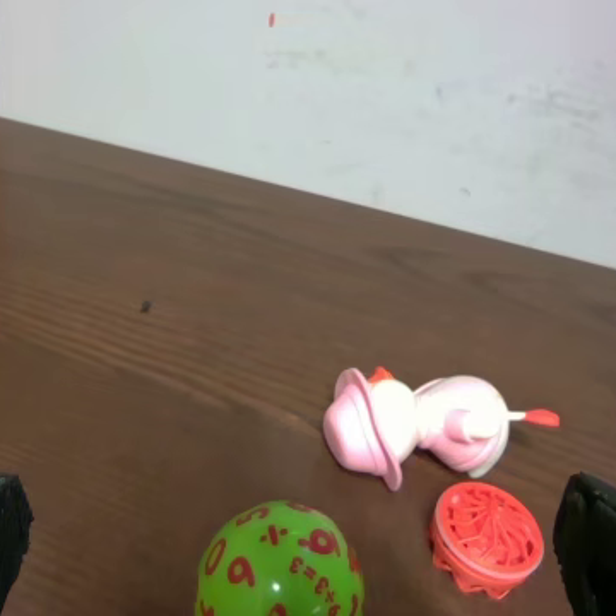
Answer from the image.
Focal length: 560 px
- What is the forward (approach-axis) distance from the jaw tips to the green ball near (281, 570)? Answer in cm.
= 6.2
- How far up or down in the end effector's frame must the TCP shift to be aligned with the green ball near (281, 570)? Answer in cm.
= down by 9.4
